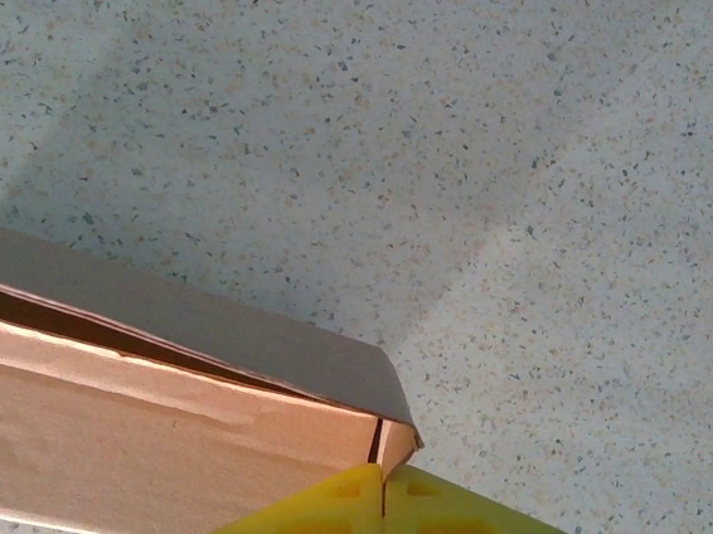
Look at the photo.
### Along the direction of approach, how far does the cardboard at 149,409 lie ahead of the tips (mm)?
17 millimetres in the pointing direction.

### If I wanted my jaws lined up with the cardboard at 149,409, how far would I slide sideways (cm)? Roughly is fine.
Approximately 5 centimetres to the left.

